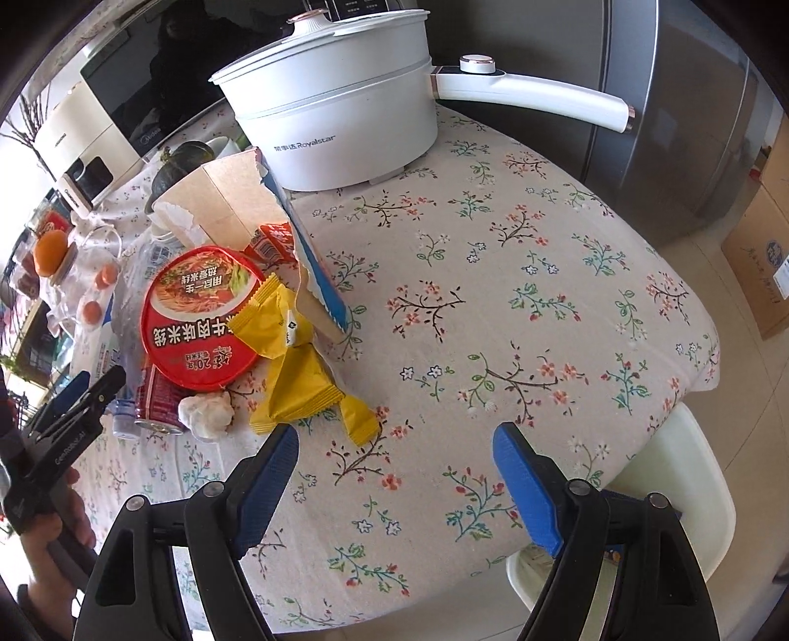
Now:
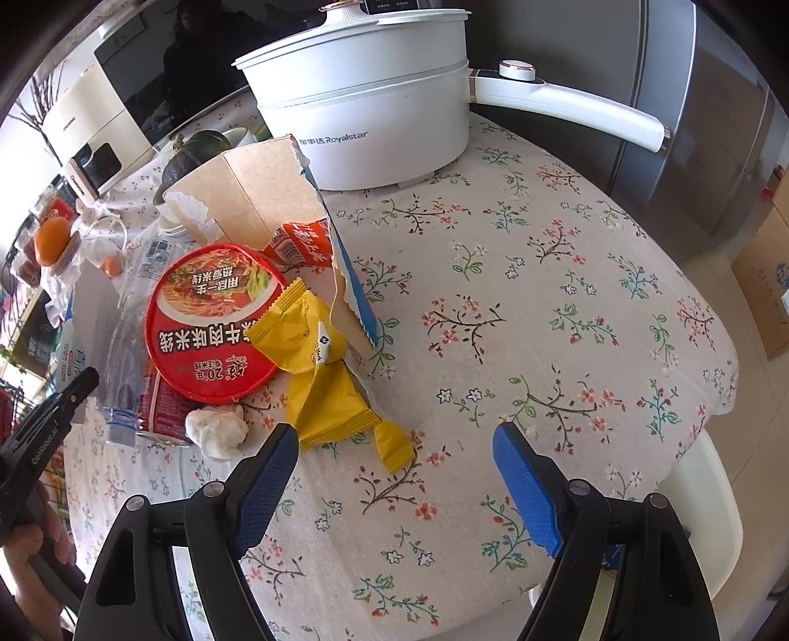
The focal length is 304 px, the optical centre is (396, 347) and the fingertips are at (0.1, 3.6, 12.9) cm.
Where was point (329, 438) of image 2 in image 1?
[300, 413]
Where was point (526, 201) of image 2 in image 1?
[491, 189]
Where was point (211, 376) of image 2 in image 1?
[200, 366]
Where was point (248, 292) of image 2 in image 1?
[231, 289]
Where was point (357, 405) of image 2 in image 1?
[322, 382]
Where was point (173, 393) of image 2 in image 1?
[167, 383]
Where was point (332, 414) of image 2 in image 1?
[301, 392]
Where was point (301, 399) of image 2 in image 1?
[275, 379]
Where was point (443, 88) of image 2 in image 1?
[405, 87]
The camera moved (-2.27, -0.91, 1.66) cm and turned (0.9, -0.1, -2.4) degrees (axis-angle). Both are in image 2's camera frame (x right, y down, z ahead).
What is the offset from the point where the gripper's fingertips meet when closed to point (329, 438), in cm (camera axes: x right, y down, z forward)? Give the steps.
Match in image 1: (300, 413)
Lens distortion: small
Corrected for the turn = (300, 413) rotated by (-0.9, 0.1, 2.4) degrees = (297, 414)
Disparity in x = 297 - 329 = -32 px
Pixels from centre = 297 - 396 = -99 px
Depth = (focal length * move right - pixels from centre * move ahead) / disparity = (304 * (-2.27) - (-99) * 1.66) / (-32) = (-690.08 - (-164.34)) / (-32) = -525.74 / (-32) = 16.4 cm
Right of the camera ~ -3.8 cm
Down from the camera ~ 5.2 cm
Offset = (right, down, depth) - fingertips = (-3.8, 5.2, 16.4) - (0.1, 3.6, 12.9) = (-3.9, 1.6, 3.5) cm
Between the fingers? no
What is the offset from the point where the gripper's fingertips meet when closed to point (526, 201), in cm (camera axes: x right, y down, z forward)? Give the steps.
Match in image 1: (491, 189)
Lens distortion: too large to triangulate
Depth ~ 24.2 cm
Right of the camera ~ 12.2 cm
Down from the camera ~ -13.6 cm
Offset = (right, down, depth) - fingertips = (12.2, -13.6, 24.2) - (0.1, 3.6, 12.9) = (12.1, -17.2, 11.3) cm
Between the fingers? no
